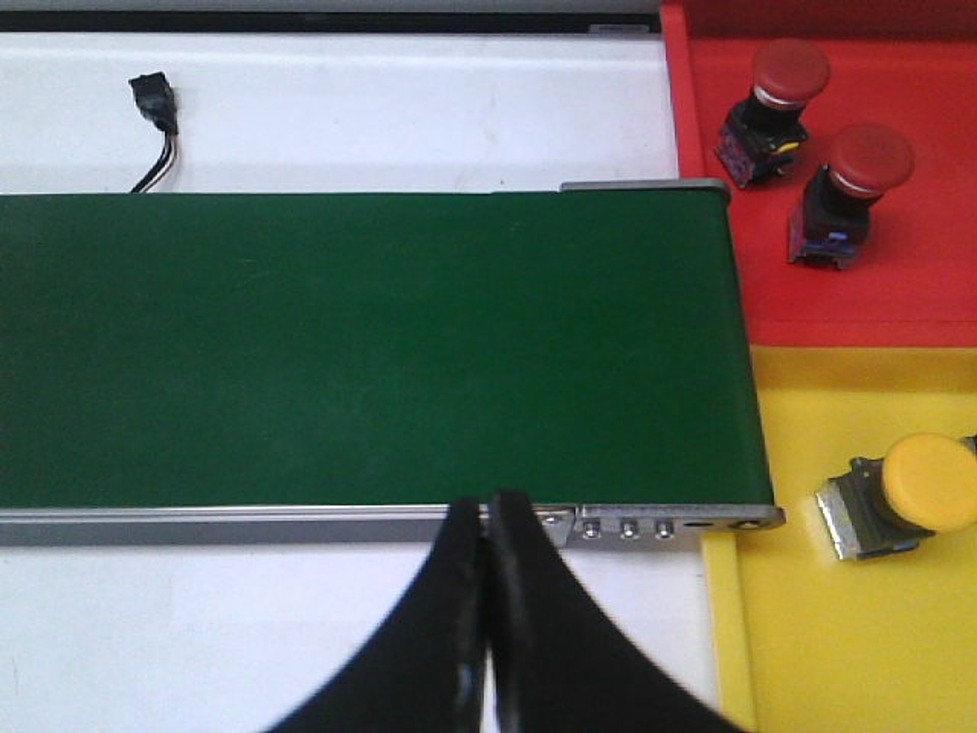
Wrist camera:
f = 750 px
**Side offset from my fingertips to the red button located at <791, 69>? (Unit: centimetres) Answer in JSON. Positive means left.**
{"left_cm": -14.6}

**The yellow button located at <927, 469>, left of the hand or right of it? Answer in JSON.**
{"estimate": "right"}

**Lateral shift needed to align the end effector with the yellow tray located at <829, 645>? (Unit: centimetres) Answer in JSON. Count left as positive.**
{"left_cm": -14.7}

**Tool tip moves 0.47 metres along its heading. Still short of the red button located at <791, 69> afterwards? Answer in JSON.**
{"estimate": false}

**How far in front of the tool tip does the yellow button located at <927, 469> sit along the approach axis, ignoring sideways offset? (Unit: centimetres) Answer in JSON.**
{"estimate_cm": 15.6}

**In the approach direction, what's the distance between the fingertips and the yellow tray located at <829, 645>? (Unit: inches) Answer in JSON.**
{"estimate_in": 6.6}

